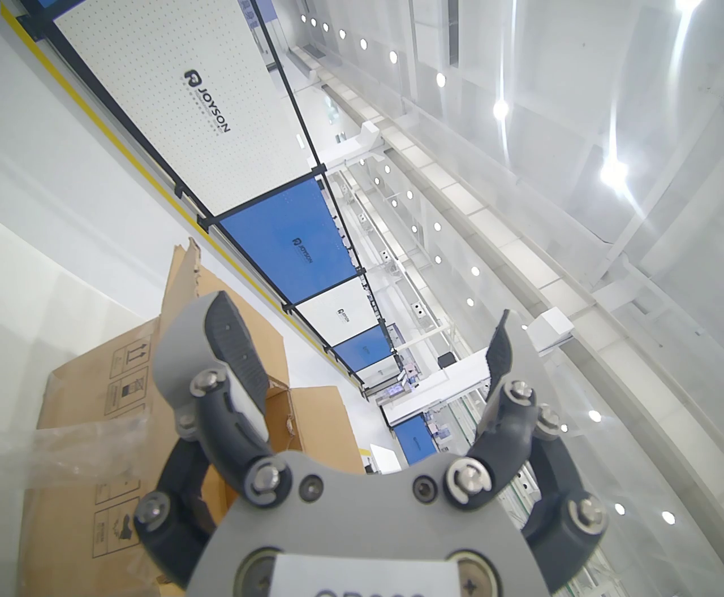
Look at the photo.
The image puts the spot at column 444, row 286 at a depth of 24.6 feet.
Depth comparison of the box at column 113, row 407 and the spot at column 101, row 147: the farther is the spot at column 101, row 147.
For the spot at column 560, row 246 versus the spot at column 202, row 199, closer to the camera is the spot at column 202, row 199.
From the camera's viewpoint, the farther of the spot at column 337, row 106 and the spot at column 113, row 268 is the spot at column 337, row 106.
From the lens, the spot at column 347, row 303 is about 12.8 feet away.
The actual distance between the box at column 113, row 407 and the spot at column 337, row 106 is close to 29.6 feet.
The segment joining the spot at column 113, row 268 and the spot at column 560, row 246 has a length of 19.8 feet.
